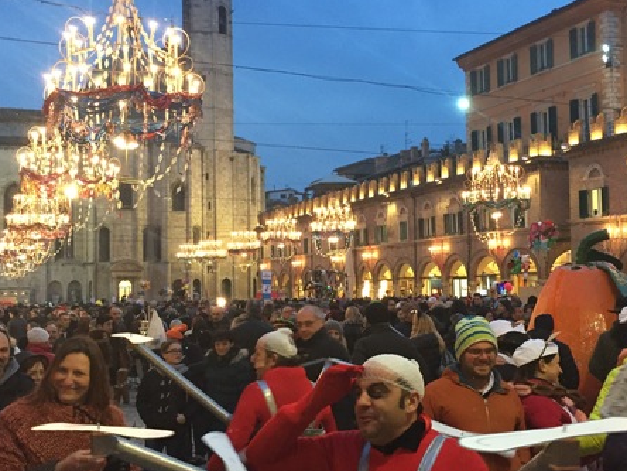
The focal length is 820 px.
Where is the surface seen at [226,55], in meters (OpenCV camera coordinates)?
(-6.30, -13.05, 59.59)

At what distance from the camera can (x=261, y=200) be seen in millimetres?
61405

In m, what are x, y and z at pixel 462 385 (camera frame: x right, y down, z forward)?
(0.76, 0.76, 4.12)

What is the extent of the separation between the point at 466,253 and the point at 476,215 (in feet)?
6.35

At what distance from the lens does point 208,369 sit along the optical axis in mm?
7573

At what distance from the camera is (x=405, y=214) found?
4131 cm

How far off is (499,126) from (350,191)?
1183 cm

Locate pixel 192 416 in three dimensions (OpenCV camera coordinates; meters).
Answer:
(-1.20, 1.81, 8.22)

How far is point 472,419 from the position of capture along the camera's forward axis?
13.2ft

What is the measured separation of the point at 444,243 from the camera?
37.6 metres

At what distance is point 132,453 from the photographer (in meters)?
2.00

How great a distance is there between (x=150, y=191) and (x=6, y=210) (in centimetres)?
979

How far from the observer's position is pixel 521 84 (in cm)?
3546

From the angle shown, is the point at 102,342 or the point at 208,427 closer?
the point at 208,427

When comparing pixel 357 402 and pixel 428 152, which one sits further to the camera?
pixel 428 152

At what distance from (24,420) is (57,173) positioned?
17524mm

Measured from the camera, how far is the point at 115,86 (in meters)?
13.7

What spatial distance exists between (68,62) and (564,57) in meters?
24.2

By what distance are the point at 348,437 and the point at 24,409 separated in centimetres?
141

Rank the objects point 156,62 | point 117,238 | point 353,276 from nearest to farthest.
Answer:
point 156,62 < point 353,276 < point 117,238

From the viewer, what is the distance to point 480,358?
13.4ft

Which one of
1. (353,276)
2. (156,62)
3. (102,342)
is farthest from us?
(353,276)

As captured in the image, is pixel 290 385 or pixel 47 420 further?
pixel 290 385
